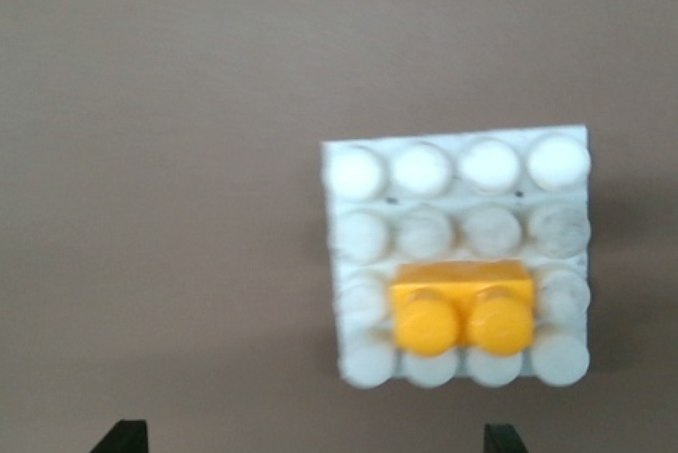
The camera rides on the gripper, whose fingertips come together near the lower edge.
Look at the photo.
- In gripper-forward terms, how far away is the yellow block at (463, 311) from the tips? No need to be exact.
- 0.09 m
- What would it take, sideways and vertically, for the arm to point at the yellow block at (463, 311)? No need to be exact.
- 0.06 m to the right, 0.01 m up
